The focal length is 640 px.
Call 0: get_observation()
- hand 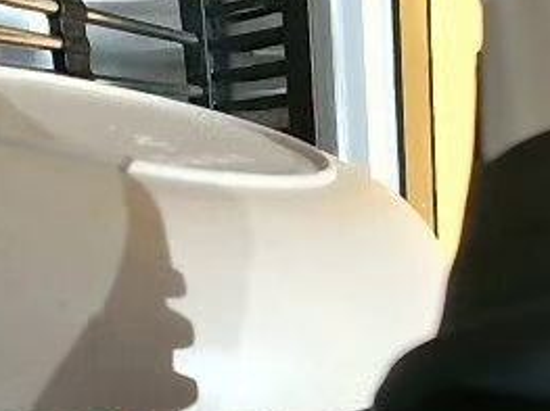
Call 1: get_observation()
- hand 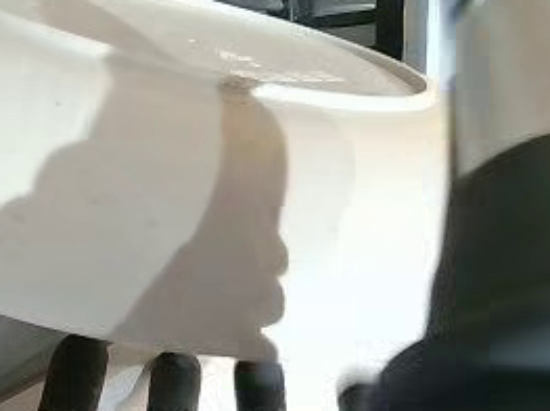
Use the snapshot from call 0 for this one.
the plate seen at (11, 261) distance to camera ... 3.1in.
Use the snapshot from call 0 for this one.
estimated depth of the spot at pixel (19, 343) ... 3.1in.
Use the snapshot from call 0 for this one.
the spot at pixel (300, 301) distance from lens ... 3.8in.
